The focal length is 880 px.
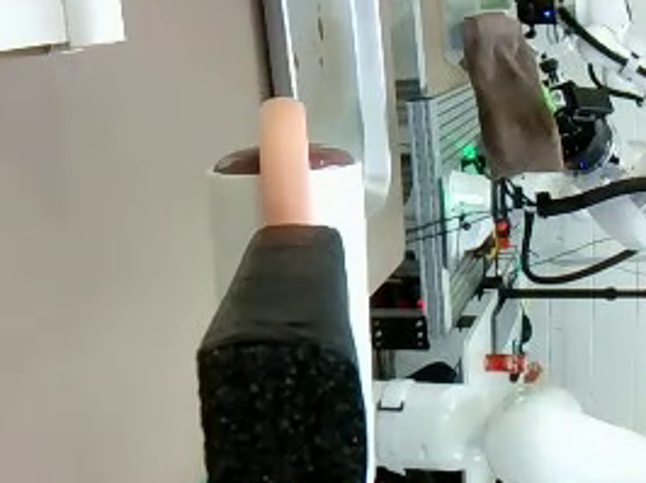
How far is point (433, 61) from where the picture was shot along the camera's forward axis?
7.110ft

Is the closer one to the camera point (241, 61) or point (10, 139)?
point (10, 139)

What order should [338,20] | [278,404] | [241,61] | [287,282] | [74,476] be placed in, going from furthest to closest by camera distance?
1. [338,20]
2. [241,61]
3. [74,476]
4. [287,282]
5. [278,404]

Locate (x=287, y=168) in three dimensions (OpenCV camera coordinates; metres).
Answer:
(-0.007, -0.014, 0.170)

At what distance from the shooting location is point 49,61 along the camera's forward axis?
1.595 feet

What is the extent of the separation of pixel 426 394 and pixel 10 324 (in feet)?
2.342

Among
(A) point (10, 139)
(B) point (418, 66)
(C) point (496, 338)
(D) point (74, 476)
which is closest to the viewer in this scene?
(A) point (10, 139)

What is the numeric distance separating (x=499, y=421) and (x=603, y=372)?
3.049 m

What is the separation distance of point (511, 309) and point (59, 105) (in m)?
2.439

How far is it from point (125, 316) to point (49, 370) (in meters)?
0.086

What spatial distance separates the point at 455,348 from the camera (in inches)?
92.00

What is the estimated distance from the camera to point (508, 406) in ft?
3.411

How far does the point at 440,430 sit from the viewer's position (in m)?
1.057

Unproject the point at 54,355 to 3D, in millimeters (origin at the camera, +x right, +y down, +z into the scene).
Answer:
(-155, 66, 492)

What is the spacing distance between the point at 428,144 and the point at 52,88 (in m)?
1.731

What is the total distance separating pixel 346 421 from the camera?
3.82 inches

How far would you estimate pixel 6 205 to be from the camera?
0.452 meters

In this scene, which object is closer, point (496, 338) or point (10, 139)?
point (10, 139)

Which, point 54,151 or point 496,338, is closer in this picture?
point 54,151

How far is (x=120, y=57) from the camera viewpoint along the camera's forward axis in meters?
0.557

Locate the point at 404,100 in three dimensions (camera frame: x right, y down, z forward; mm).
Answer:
(203, -347, 2153)

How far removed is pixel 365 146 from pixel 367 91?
66 millimetres

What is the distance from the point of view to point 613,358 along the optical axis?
382.7 cm
